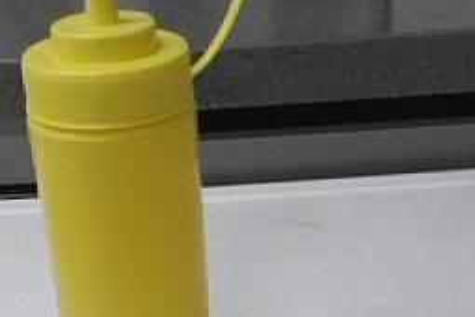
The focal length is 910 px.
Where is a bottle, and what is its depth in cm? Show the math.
Position in the image: (110, 92)
Endpoints: (41, 199), (199, 183)
Apparent span = √((199 − 41)² + (199 − 183)²) = 159 px
Actual span ≈ 6.1 cm
Distance from the camera = focal length × actual span / apparent span = 910 × 6.1 / 159 = 34.9 cm
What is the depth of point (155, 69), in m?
0.32
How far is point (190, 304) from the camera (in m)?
0.38
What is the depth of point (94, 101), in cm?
32.0
